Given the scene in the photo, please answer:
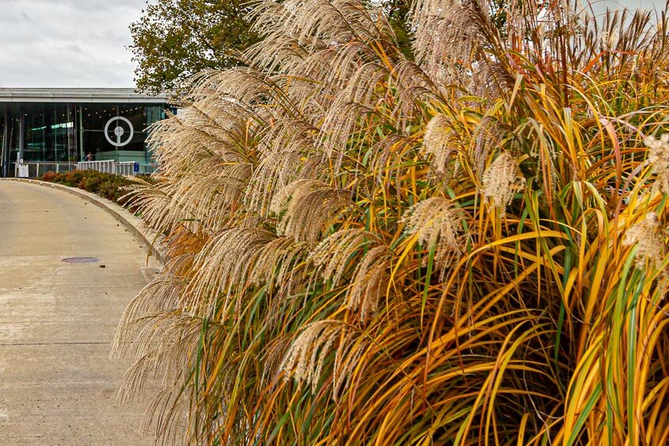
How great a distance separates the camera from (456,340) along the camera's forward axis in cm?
211

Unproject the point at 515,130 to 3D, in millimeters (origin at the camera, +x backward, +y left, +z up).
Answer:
(-2284, -533, 279)

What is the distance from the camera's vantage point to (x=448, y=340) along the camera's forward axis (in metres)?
2.06

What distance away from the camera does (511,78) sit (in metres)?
2.37

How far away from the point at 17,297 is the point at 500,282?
24.6ft

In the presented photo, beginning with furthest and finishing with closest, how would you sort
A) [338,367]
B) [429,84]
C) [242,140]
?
[242,140] → [429,84] → [338,367]

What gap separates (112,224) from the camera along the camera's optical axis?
16915 mm

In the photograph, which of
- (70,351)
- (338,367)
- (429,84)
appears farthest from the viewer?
(70,351)

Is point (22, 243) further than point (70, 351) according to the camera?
Yes

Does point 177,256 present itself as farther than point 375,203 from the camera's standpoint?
Yes

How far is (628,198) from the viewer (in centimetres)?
223

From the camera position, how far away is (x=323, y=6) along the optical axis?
2.75 metres

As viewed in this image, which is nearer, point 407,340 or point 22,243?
point 407,340

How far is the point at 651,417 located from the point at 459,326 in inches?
20.0

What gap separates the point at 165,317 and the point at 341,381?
168 centimetres

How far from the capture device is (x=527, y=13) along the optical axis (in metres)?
2.73

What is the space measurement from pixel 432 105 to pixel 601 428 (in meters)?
1.32

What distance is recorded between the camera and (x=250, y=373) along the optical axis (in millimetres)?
2907

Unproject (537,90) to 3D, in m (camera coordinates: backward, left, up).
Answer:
(-2.45, -0.64, 0.43)

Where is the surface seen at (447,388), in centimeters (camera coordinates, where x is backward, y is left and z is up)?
(-224, -31, -47)

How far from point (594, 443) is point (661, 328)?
304mm

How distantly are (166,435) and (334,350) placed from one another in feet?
8.69

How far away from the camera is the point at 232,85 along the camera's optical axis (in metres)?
3.40
